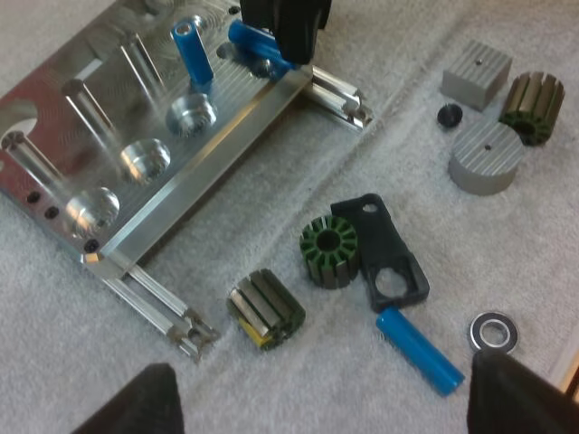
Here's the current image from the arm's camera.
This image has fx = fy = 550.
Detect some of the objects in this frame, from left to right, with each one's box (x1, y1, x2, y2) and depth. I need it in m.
1. metal plate with holes: [0, 0, 312, 279]; 0.422 m
2. blue cylinder: [172, 21, 214, 85]; 0.398 m
3. blue cylinder: [228, 20, 296, 69]; 0.431 m
4. black plastic bracket: [331, 193, 430, 313]; 0.398 m
5. blue cylinder: [376, 307, 464, 396]; 0.352 m
6. small black cap: [437, 104, 462, 128]; 0.444 m
7. gray square block: [441, 41, 512, 111]; 0.439 m
8. gray round block: [449, 118, 524, 195]; 0.404 m

